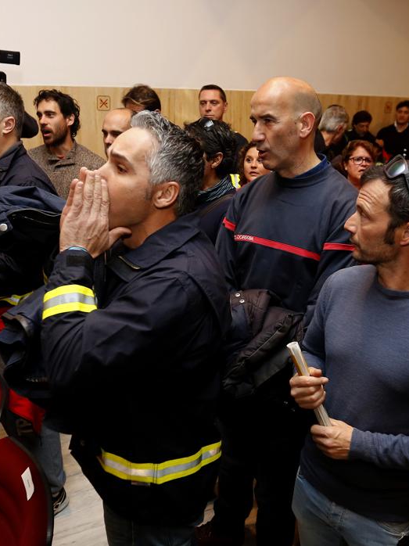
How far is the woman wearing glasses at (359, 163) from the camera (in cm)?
376.0
